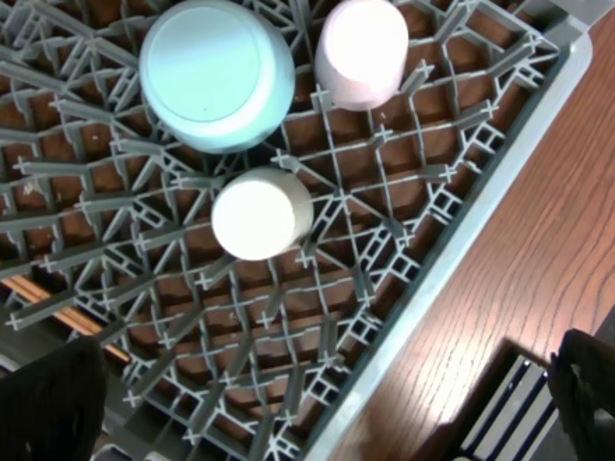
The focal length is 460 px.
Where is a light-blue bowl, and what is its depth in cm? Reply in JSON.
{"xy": [215, 57], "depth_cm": 31.8}
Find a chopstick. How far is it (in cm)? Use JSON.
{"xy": [32, 292], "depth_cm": 41.4}
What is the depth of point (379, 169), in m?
0.41
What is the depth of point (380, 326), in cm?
41.0
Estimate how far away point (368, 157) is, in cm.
40.7
